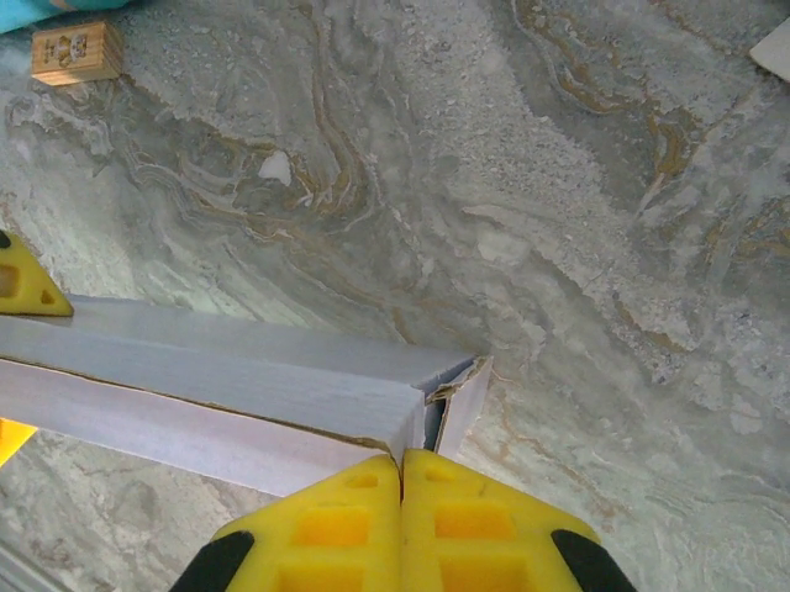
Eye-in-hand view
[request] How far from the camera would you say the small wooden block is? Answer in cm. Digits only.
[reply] 30.0
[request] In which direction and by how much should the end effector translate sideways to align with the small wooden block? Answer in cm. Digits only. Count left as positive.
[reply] 20.2
